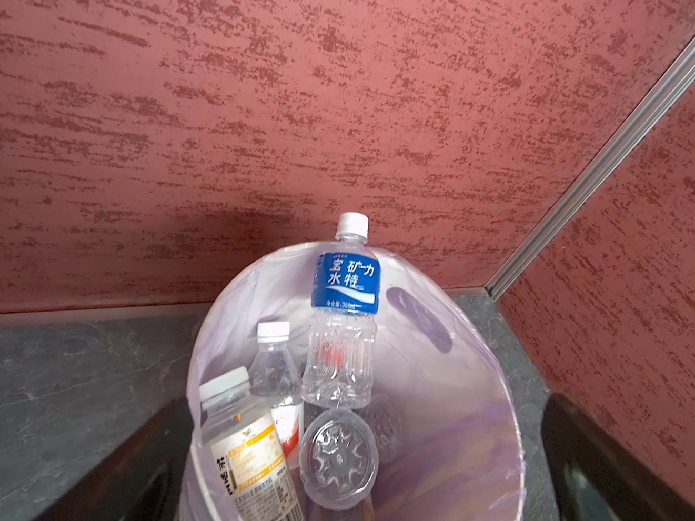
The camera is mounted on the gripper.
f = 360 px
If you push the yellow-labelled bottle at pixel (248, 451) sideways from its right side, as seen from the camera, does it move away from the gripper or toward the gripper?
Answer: Away from the gripper
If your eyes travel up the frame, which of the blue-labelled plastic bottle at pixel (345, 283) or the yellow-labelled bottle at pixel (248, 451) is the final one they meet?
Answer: The blue-labelled plastic bottle
